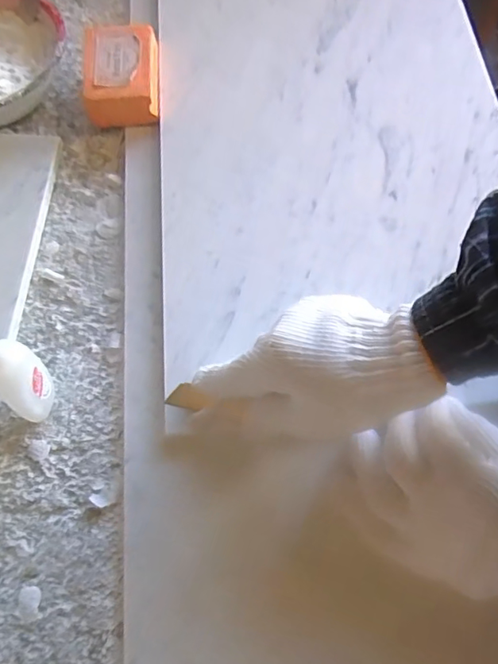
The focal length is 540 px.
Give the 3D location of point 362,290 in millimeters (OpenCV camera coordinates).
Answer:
(86, -29, 396)

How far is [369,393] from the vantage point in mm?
284

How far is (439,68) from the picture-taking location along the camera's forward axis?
51.3 centimetres

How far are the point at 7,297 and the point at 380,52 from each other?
1.309 feet

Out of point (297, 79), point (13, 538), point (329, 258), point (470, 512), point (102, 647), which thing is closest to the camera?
point (470, 512)

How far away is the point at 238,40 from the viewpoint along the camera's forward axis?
533 millimetres

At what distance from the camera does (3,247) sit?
1.479ft

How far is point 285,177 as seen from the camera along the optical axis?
456 mm

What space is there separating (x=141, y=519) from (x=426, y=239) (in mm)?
294

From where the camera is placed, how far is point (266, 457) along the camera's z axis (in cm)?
35.7

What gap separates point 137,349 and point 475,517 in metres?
0.26

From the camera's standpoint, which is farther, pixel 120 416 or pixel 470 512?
pixel 120 416

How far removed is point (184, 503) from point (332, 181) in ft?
0.92

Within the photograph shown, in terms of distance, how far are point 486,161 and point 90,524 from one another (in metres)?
0.43

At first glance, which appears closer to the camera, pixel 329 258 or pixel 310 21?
pixel 329 258

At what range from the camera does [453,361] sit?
270 mm

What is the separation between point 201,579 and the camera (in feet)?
1.09

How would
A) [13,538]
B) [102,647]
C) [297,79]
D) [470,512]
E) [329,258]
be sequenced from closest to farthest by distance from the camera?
1. [470,512]
2. [102,647]
3. [13,538]
4. [329,258]
5. [297,79]

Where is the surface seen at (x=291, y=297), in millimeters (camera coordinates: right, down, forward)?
(33, -24, 397)

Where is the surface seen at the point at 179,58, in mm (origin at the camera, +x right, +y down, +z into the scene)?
(-60, -248, 532)

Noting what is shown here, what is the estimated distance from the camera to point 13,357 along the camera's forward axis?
34.7 centimetres

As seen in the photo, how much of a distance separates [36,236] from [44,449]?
176 millimetres

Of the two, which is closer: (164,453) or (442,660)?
(442,660)
